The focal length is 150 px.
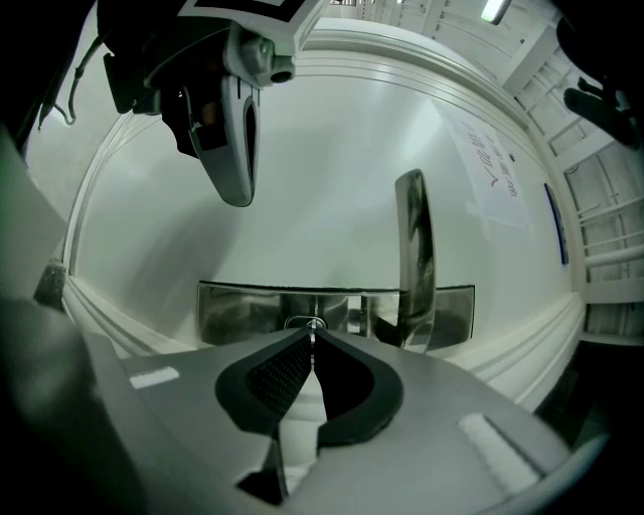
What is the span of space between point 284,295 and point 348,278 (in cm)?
6.5

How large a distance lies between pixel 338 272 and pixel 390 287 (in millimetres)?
57

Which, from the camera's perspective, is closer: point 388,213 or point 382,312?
point 382,312

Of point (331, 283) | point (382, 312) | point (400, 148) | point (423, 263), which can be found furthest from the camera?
point (400, 148)

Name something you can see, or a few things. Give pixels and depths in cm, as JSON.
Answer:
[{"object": "lock plate", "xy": [242, 312], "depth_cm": 13.7}, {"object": "keyhole", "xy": [297, 323], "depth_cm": 13.1}]

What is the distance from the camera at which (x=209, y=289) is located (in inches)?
5.71

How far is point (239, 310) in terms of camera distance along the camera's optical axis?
138 millimetres

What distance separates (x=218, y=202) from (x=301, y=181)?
0.349 feet

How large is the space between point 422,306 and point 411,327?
1.5 cm

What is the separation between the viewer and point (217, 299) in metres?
0.142

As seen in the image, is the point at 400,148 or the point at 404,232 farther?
the point at 400,148

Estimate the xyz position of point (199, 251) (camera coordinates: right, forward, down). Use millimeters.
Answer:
(-145, 154, -3)

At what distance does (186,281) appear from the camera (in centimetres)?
14.8

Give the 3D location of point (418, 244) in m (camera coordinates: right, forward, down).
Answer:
(0.060, 0.085, -0.006)

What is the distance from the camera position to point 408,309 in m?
0.084

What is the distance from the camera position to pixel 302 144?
17.7 centimetres

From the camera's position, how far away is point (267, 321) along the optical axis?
0.436 feet

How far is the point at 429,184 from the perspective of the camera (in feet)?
0.548
